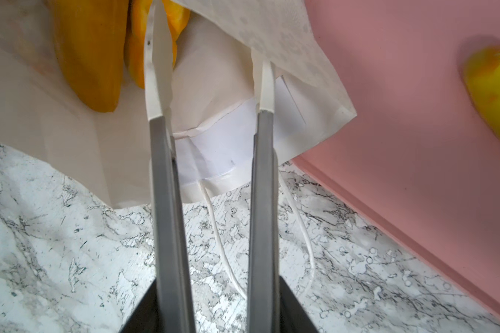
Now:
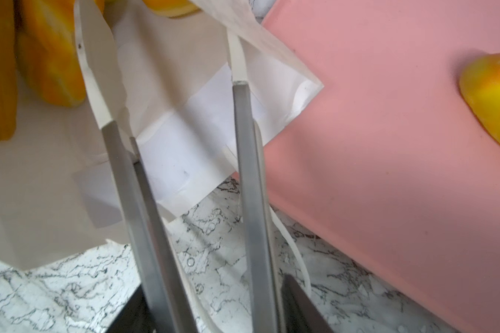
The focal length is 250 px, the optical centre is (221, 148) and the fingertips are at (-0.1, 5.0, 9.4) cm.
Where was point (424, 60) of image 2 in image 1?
[435, 47]
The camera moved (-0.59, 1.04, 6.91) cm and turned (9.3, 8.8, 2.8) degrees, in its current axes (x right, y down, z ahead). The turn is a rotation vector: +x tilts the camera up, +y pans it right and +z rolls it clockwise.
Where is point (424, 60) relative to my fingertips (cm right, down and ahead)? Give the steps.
Same point in image 1: (435, 47)
Lens distortion: small
Without the rotation = (435, 47) rotated by (-9.3, -8.8, -2.8) degrees = (364, 92)
Disparity in x = 364 - 424 = -60 px
Pixels from centre = 364 - 221 = 143 px
Depth = (focal length × move right - pixels from centre × move ahead) / disparity = (250 × (-0.59) - 143 × 6.91) / (-60) = (-147.5 - 988.13) / (-60) = -1135.63 / (-60) = 18.9 cm
Right of the camera ≈ 15.5 cm
Down from the camera ≈ -6.3 cm
Offset = (right, down, depth) - fingertips = (15.5, -6.3, 18.9) - (-0.1, 5.0, 9.4) = (15.6, -11.3, 9.5) cm
Between the fingers? no
